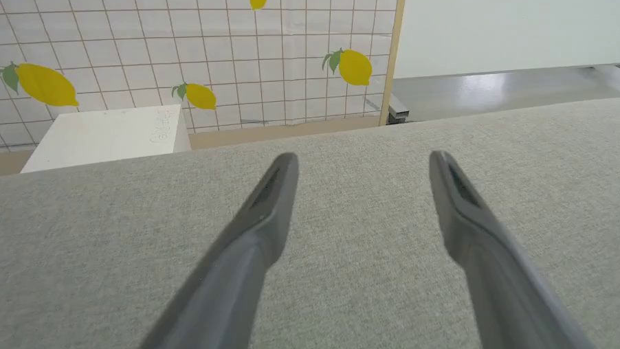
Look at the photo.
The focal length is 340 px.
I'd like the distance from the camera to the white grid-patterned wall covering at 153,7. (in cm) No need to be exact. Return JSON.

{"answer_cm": 60}

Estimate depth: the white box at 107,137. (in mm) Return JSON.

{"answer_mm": 642}

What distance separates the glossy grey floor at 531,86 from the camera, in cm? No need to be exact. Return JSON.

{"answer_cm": 115}

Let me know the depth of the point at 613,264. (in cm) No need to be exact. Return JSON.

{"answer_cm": 16}

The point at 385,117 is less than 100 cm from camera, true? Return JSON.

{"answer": true}

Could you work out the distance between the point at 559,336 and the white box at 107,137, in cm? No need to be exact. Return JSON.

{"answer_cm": 72}

